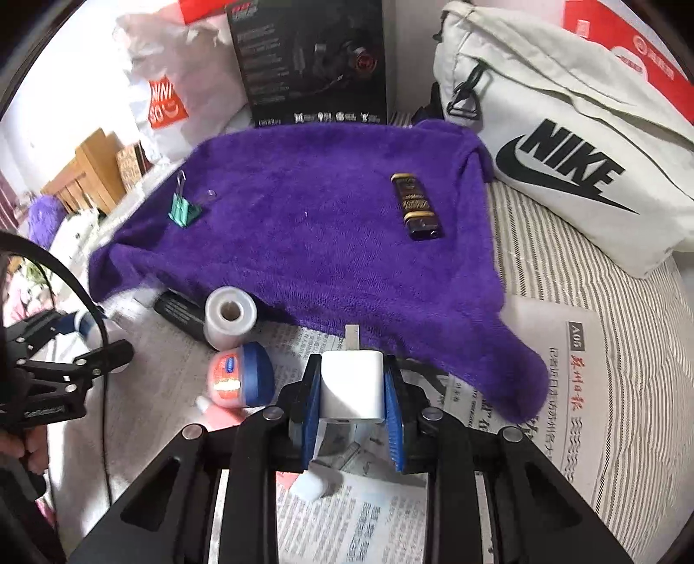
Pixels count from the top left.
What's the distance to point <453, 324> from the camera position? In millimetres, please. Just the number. 113
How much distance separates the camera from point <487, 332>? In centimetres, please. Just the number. 10.8
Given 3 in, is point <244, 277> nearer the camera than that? Nope
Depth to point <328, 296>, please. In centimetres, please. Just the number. 12.6
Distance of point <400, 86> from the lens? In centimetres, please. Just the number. 31.9
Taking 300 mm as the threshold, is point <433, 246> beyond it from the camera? Nope
